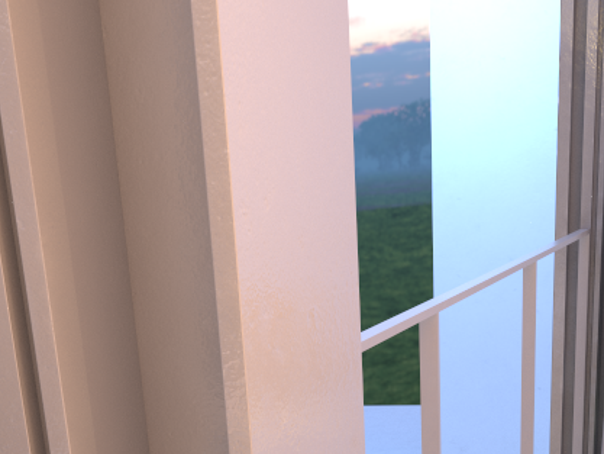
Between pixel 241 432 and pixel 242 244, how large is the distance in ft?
0.22

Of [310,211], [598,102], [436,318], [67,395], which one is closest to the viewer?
[67,395]

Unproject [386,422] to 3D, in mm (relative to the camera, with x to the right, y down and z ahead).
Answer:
(747, 1606, 10698)

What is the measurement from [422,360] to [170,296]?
661mm

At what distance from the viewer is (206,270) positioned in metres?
0.54

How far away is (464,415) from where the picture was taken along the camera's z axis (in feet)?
28.5

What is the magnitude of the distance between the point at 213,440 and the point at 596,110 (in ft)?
5.93

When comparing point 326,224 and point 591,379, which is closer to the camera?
point 326,224

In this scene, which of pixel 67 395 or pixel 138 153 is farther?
pixel 138 153

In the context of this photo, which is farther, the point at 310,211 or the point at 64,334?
the point at 310,211

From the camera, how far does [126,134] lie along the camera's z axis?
1.79 ft

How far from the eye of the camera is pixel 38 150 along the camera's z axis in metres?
0.49

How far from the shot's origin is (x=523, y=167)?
8.52 m

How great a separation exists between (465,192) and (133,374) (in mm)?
8191

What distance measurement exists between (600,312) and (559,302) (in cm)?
8

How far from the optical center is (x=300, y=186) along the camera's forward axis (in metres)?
0.52

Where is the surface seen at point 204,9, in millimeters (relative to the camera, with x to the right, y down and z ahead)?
(-33, -66, 456)

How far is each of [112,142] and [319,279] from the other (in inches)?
4.0

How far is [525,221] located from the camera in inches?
336

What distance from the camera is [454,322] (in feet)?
28.6

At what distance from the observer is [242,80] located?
472 millimetres

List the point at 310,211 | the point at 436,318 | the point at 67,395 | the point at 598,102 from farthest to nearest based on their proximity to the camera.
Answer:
the point at 598,102, the point at 436,318, the point at 310,211, the point at 67,395

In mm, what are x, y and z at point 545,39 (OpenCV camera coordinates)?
(1496, -1047, 8453)
